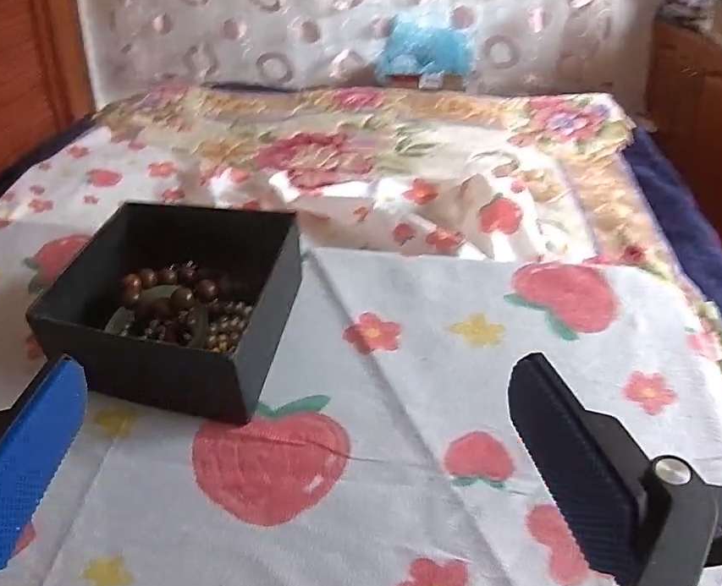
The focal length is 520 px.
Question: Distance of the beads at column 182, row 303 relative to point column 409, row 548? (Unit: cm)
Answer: The actual distance between point column 409, row 548 and the beads at column 182, row 303 is close to 17.7 centimetres.

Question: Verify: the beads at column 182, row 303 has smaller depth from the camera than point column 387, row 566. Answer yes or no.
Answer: no

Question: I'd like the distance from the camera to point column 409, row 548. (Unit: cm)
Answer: The image puts point column 409, row 548 at a depth of 21.5 centimetres.

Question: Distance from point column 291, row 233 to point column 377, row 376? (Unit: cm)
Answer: The 3D distance between point column 377, row 376 and point column 291, row 233 comes to 9.9 centimetres.

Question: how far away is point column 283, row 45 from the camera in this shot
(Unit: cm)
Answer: The z-distance from the camera to point column 283, row 45 is 193.9 centimetres.

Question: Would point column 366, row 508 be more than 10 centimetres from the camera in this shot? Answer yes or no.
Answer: yes

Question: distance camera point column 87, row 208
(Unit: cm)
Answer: From the lens, point column 87, row 208 is about 86.8 centimetres away.

